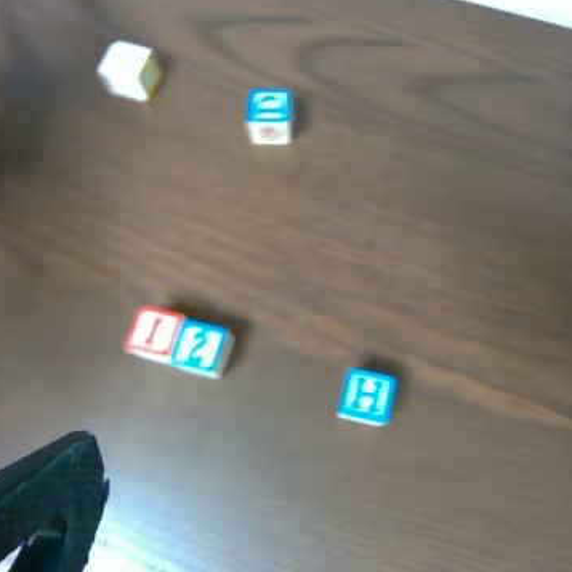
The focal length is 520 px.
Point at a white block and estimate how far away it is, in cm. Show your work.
Position in the image: (128, 68)
Endpoints: (122, 97), (136, 46)
Size in pixels = sqrt((136 - 122)^2 + (97 - 46)^2) = 53 px
Actual size ≈ 4.1 cm
Depth = focal length * actual size / size in pixels = 520 * 4.1 / 53 = 40.2 cm
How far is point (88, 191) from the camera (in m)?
0.400
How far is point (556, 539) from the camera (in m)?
0.334
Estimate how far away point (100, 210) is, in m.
0.395
